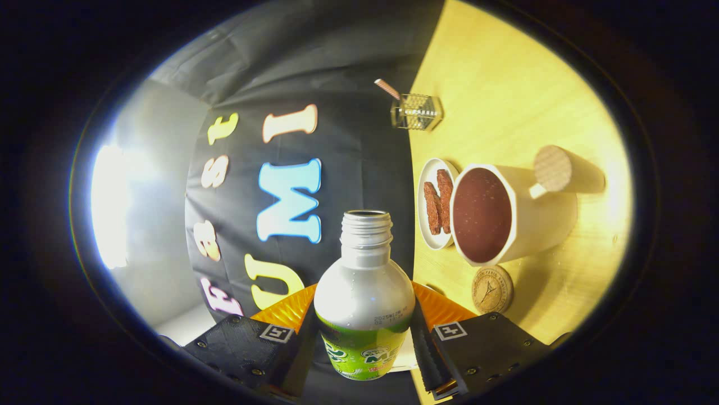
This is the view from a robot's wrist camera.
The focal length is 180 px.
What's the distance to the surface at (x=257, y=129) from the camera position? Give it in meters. That's 0.713 m.
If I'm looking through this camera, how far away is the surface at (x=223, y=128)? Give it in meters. Depth: 0.736 m.
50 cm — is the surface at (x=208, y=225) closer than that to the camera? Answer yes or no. no
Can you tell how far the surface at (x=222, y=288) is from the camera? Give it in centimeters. Looks like 67.6 cm.
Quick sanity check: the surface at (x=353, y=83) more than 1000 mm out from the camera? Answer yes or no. no
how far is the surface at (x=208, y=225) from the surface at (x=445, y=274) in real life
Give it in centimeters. Somewhere around 105.1 cm.
